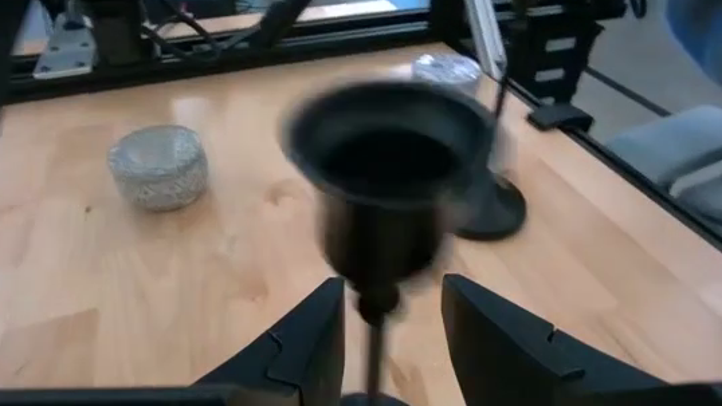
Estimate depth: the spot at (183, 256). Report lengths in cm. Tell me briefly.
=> In camera coordinates, the spot at (183, 256) has a depth of 27 centimetres.
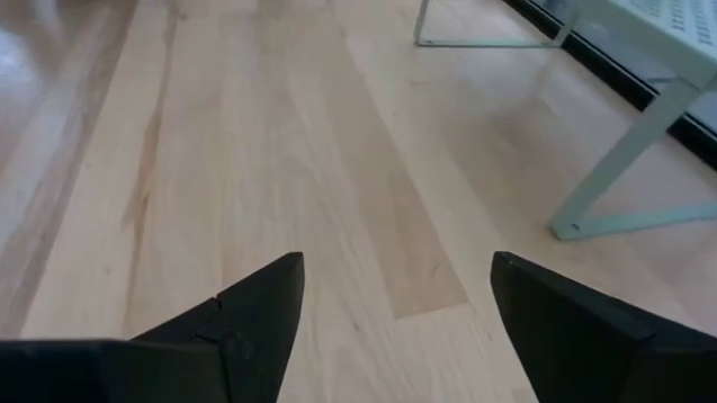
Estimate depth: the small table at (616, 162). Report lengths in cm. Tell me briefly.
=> In camera coordinates, the small table at (616, 162) has a depth of 21 centimetres.
